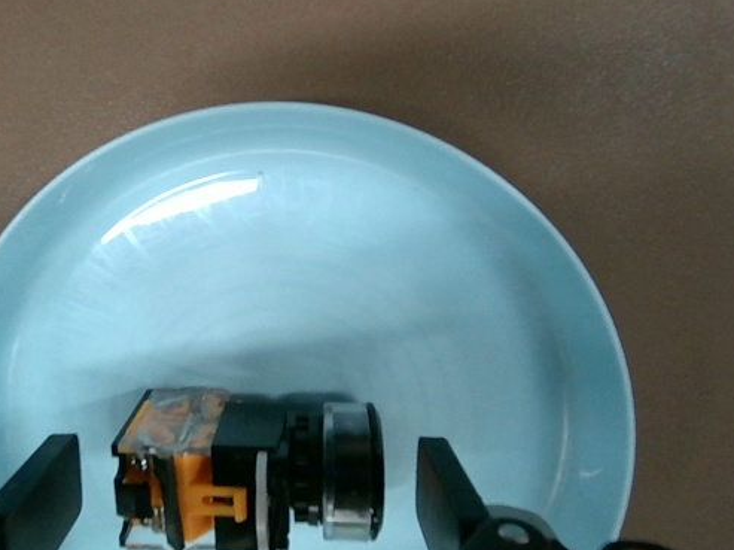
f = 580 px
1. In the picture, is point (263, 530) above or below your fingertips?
below
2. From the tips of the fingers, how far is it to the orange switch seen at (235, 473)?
2.8 centimetres
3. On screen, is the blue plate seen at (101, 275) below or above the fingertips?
above
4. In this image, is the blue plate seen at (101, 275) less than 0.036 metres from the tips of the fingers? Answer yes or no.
no
